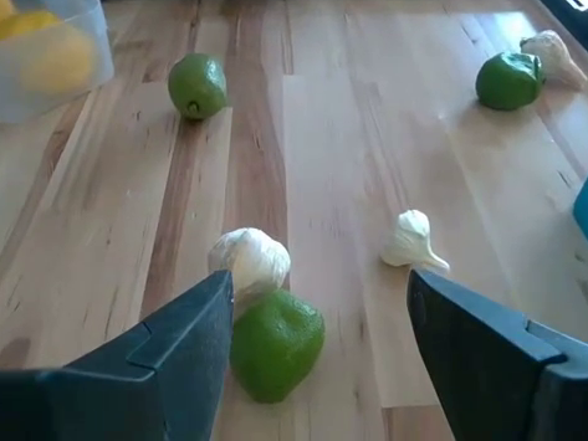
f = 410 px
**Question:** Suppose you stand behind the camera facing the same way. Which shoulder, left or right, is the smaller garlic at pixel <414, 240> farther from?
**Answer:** left

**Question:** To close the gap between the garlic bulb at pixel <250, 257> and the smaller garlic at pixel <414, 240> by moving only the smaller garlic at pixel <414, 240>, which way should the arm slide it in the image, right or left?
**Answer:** left

